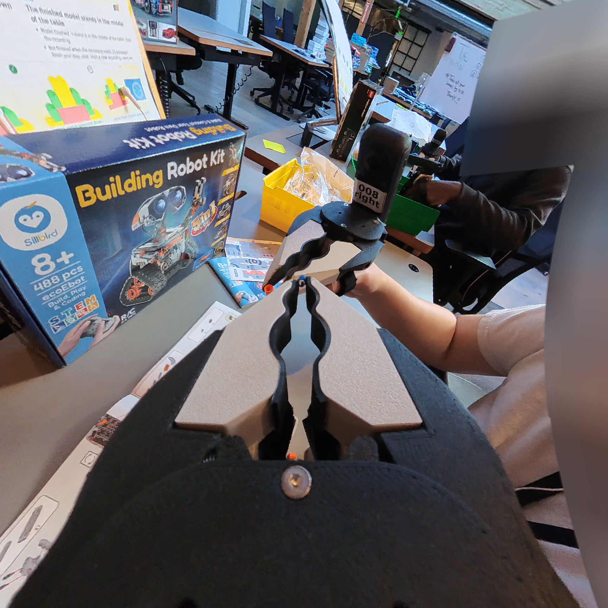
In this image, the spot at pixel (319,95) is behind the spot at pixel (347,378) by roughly three hundred eighty-six centimetres.
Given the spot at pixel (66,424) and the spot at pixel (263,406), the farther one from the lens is the spot at pixel (66,424).
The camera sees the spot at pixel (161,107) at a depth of forty centimetres.
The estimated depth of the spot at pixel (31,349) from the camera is thirty centimetres.
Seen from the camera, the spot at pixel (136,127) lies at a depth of twenty-seven centimetres.
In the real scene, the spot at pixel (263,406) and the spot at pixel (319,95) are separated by five hundred six centimetres, point to point.
